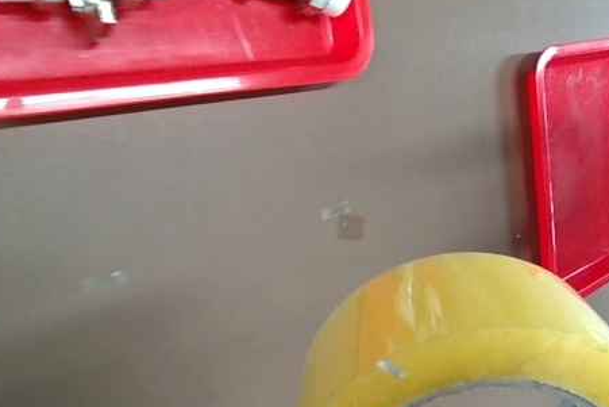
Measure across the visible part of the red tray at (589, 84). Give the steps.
True span ≈ 34.0 cm
Edge pixels: (588, 42), (588, 294)
Apparent span = 294 - 42 = 252 px
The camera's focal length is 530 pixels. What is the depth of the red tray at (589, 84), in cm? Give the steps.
Distance = focal length * true span / apparent span = 530 * 34.0 / 252 = 71.5 cm
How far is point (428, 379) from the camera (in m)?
0.123
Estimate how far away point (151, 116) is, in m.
0.390
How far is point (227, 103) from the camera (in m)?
0.423
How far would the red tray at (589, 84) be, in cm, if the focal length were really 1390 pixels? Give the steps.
Distance = focal length * true span / apparent span = 1390 * 34.0 / 252 = 187.5 cm
